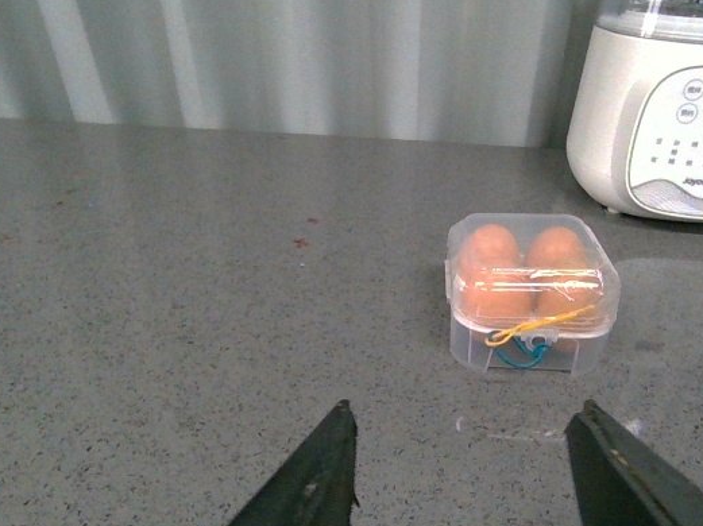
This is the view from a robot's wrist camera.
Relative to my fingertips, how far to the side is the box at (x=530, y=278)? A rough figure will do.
Approximately 6 cm right.
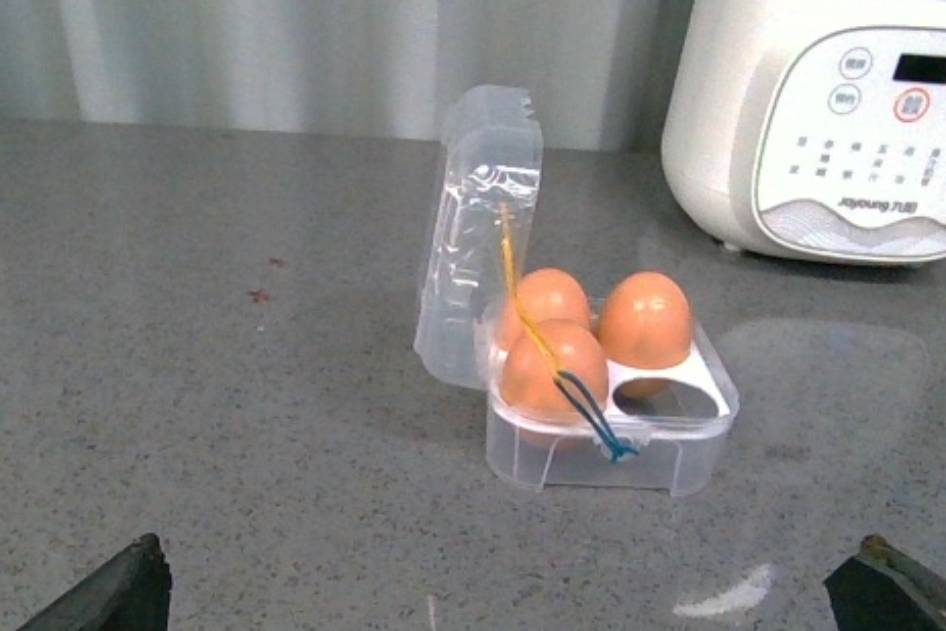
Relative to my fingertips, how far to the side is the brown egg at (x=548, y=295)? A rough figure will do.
Approximately 4 cm right.
